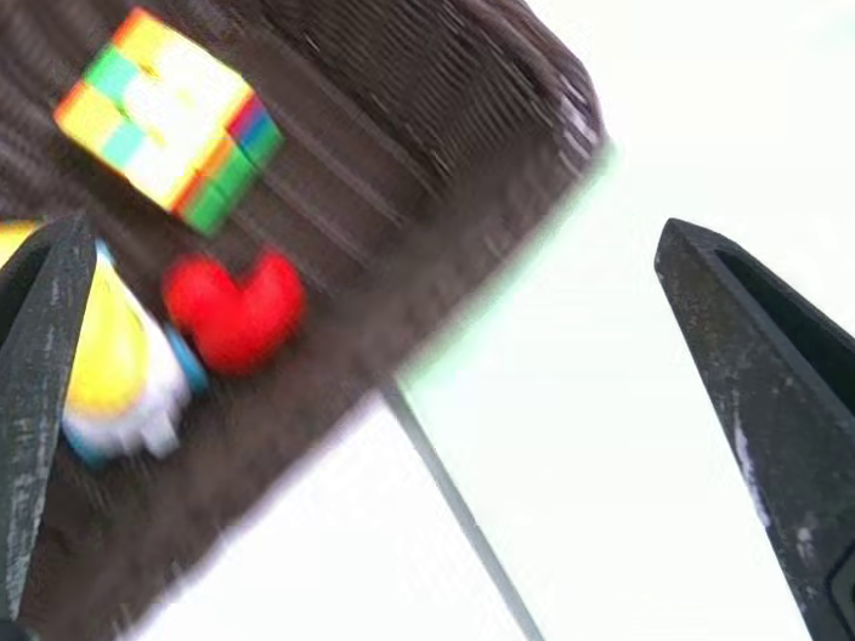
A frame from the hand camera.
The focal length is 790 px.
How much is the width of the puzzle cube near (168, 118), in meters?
0.081 meters

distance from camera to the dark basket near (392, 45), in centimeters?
31.2 centimeters

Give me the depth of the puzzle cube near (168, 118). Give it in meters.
0.306 meters

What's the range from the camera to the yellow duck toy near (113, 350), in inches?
10.9 inches

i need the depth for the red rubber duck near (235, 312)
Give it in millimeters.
301 millimeters

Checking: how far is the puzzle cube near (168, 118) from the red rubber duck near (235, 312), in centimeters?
8.0 centimeters

